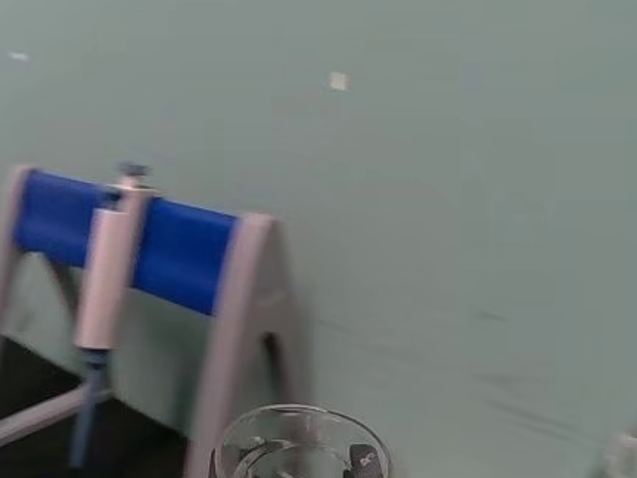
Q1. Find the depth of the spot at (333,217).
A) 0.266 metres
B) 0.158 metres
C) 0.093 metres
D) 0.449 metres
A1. D

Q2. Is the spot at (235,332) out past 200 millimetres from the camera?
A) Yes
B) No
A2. A

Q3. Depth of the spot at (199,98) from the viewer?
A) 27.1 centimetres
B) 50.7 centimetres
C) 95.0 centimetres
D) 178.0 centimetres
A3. B

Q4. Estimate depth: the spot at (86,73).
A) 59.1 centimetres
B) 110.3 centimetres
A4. A

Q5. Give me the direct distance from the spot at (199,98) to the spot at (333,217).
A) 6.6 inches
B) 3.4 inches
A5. A

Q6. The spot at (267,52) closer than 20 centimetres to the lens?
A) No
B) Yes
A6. A

